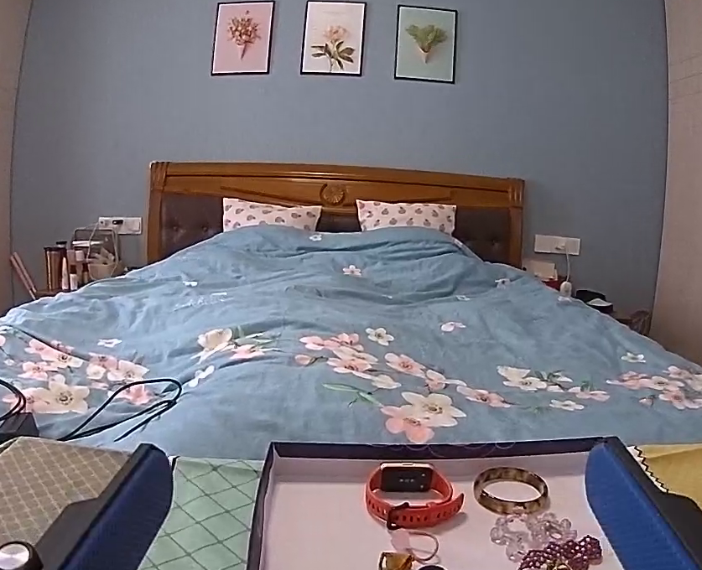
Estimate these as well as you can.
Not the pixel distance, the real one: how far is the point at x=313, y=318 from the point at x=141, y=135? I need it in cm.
Looks like 185.9 centimeters.
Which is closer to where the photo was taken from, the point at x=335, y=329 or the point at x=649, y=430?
The point at x=649, y=430, I think.
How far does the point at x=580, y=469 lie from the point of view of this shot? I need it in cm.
Estimated at 41.2 centimeters.
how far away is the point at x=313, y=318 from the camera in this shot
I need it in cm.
Around 105.0 centimeters.
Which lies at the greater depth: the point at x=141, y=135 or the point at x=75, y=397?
The point at x=141, y=135 is further away.
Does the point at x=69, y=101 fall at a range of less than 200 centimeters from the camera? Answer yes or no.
no
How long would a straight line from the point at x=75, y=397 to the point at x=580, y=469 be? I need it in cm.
roughly 73.1 centimeters
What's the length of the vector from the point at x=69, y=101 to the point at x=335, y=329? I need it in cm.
Best guess: 228.3 centimeters.
